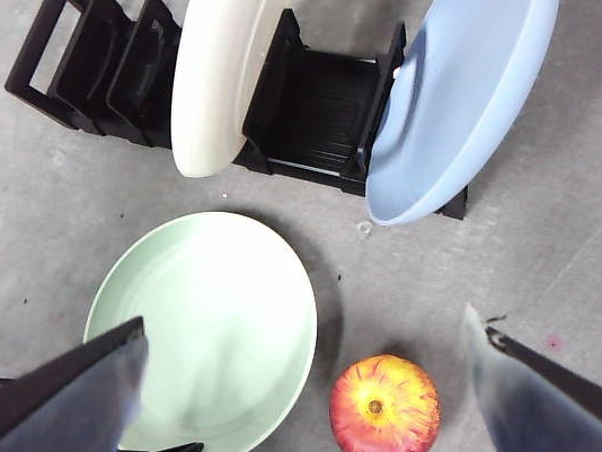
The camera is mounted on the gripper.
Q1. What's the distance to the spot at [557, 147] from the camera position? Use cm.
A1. 37.9 centimeters

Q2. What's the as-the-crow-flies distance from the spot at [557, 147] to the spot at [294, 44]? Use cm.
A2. 21.9 centimeters

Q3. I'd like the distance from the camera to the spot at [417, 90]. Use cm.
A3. 39.5 centimeters

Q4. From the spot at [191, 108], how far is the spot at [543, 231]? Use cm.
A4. 26.0 centimeters

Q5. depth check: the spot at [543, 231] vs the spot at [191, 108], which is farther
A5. The spot at [543, 231]

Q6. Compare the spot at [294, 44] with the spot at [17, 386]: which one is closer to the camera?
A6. The spot at [17, 386]

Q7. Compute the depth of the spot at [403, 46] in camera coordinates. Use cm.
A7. 39.4 centimeters

